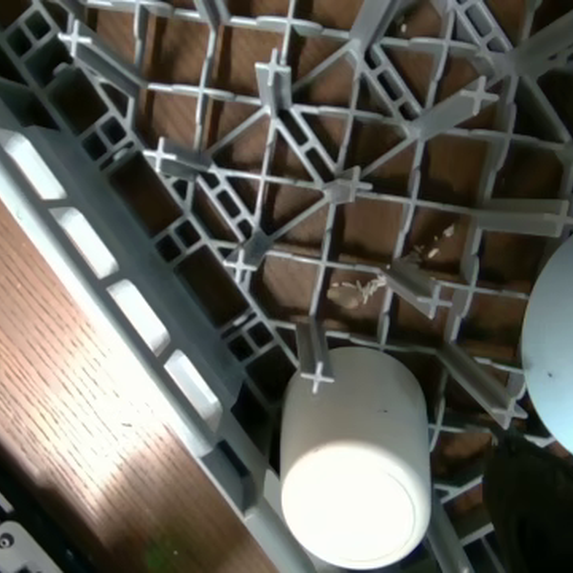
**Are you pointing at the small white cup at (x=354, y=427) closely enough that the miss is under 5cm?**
No.

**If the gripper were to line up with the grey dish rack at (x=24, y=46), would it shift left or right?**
Left.

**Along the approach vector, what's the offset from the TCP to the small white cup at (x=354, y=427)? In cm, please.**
9.1cm.

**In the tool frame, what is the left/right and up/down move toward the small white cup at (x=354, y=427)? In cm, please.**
Right 5.1cm, down 6.9cm.

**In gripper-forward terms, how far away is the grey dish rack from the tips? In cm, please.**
23.5cm.

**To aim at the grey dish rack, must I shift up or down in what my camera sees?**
Up.

